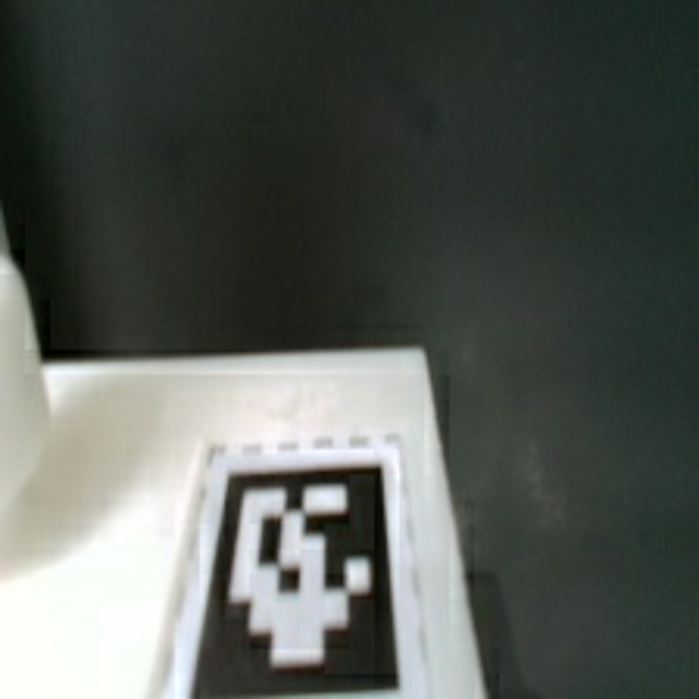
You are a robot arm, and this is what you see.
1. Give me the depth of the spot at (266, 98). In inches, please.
Roughly 5.0 in
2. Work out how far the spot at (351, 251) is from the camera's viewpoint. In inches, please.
Roughly 5.4 in
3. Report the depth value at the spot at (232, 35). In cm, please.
Roughly 12.5 cm
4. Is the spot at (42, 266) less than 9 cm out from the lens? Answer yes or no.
No
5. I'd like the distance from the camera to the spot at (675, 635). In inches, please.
Roughly 6.7 in
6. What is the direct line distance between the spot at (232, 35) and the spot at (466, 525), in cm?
Roughly 10.8 cm
